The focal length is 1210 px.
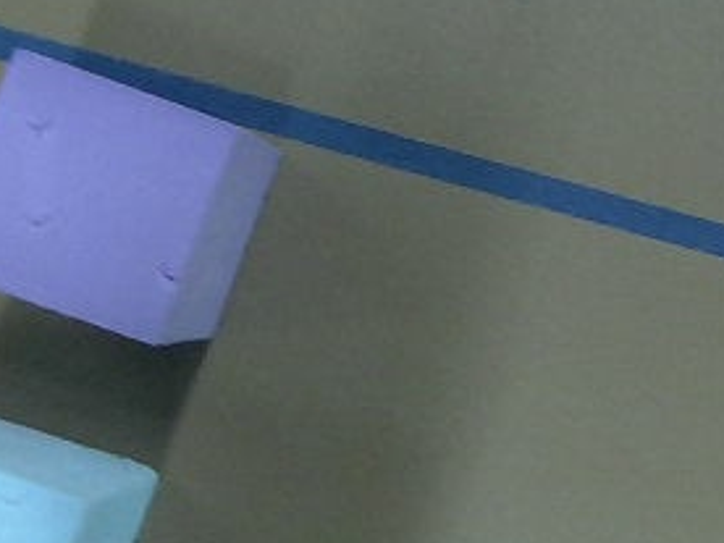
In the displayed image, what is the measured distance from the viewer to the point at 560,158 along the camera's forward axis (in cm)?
35.3

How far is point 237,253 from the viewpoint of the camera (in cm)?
35.2

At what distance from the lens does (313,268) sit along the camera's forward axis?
36.3cm

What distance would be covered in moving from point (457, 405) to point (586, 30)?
0.385 feet

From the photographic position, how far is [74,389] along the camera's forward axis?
0.372 metres

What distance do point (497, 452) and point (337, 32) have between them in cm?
13.3

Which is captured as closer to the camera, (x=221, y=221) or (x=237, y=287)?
(x=221, y=221)

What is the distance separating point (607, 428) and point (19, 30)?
0.209m

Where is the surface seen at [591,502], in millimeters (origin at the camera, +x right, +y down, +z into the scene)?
(67, 68, 352)

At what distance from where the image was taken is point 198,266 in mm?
316

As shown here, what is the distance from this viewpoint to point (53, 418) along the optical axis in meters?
0.373

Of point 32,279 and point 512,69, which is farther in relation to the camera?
point 512,69

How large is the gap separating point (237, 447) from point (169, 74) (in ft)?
0.367

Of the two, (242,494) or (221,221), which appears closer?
(221,221)

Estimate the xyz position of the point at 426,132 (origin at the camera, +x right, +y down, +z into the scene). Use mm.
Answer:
(19, -41, 358)

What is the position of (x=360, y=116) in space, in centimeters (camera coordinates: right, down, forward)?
(0.0, -4.6, 36.1)

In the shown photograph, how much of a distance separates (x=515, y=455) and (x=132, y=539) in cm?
11.1

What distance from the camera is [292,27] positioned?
1.191ft

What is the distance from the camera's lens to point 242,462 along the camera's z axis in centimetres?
36.6

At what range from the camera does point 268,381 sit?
1.196 ft

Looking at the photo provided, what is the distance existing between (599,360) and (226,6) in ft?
0.498
